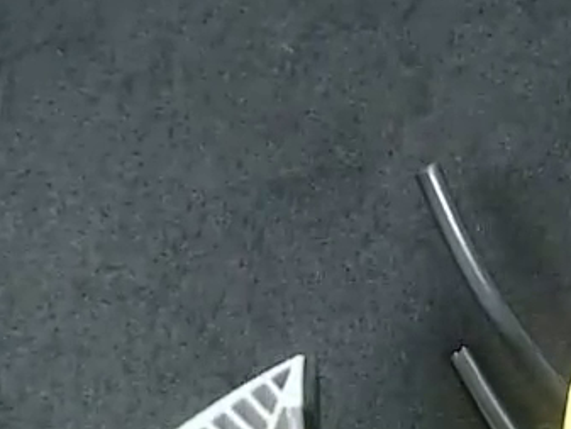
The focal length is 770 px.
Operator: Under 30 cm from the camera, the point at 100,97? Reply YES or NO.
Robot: YES.
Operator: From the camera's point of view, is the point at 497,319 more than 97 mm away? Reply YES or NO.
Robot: YES.
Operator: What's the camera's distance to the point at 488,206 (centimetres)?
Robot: Roughly 16.2 cm from the viewpoint.
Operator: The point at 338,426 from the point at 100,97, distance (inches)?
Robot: Approximately 3.5 in.
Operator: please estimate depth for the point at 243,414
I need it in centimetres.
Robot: Maybe 11.2 cm.
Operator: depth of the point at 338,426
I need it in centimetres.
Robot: About 16.5 cm from the camera.
